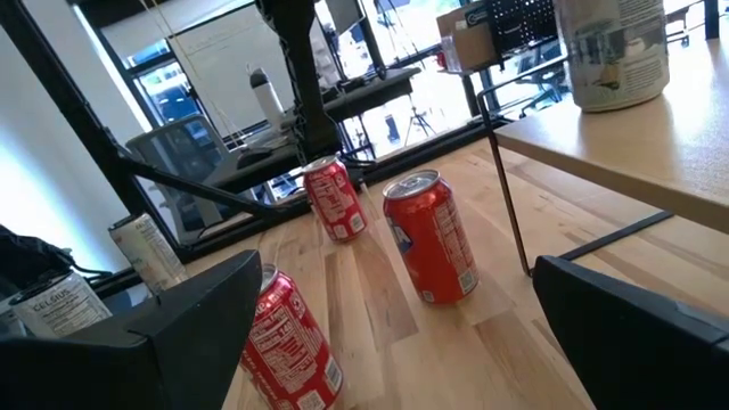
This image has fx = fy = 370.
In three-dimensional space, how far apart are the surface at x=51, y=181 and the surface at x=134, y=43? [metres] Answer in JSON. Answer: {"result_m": 1.35}
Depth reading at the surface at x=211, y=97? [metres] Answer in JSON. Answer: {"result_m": 3.27}
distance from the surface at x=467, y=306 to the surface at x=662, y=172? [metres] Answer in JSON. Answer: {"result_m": 0.22}
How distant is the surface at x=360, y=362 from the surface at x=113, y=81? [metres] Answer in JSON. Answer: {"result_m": 3.69}
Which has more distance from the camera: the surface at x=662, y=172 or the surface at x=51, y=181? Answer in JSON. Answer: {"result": "surface at x=51, y=181"}
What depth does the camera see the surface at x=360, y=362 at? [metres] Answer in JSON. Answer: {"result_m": 0.34}
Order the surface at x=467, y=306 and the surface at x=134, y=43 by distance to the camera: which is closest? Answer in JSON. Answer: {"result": "surface at x=467, y=306"}
